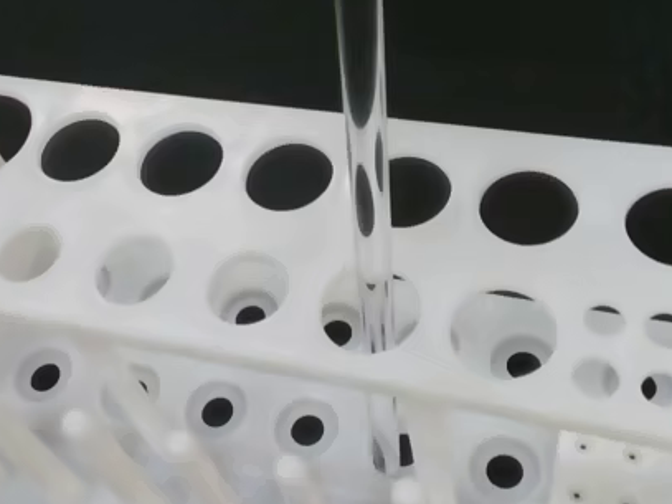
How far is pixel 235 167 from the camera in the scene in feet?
0.803

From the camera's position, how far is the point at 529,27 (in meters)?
0.379

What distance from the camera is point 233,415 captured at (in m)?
0.303

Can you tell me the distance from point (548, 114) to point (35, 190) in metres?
0.186

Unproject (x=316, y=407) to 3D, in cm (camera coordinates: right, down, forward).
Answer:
(-0.6, 4.6, 30.2)

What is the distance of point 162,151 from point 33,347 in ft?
0.335

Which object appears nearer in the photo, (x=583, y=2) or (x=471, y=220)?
(x=471, y=220)

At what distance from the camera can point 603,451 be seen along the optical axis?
0.876 feet

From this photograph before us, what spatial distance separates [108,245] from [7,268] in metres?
0.027

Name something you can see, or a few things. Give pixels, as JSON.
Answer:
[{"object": "glass rod", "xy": [359, 103]}]

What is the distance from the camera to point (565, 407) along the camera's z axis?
20.0 cm

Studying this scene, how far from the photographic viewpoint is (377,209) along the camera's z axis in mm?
210

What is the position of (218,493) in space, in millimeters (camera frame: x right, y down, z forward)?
(-29, 59, 248)

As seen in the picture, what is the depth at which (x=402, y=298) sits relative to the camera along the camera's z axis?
0.737ft

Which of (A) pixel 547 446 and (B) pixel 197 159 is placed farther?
(B) pixel 197 159

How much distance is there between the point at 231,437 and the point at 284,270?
8.8 centimetres

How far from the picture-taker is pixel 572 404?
0.200 metres

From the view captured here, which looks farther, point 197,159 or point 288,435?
point 197,159
